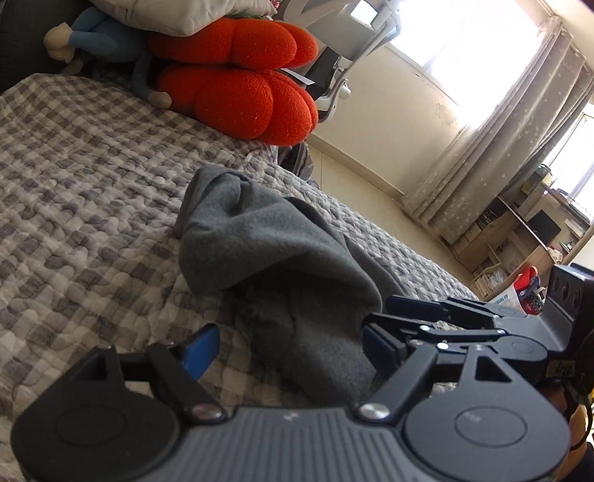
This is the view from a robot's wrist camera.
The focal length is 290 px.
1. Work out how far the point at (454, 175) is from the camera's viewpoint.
I'd say 80.6 in.
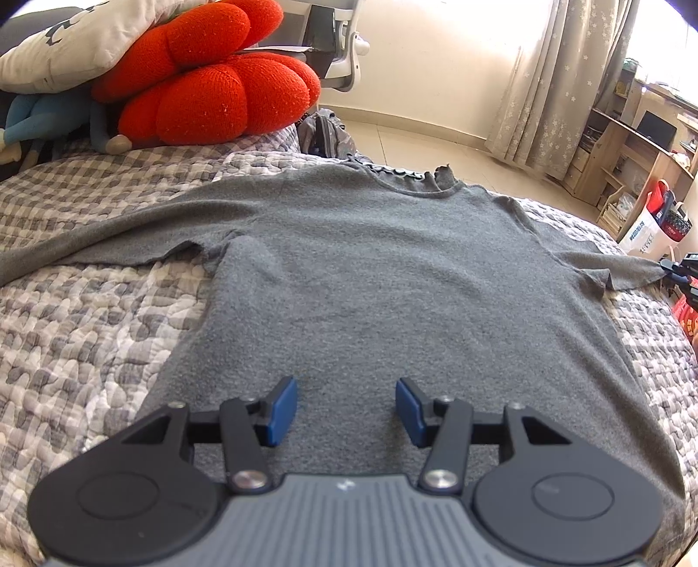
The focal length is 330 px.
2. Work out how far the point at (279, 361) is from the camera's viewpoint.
I'd say 6.9 in.
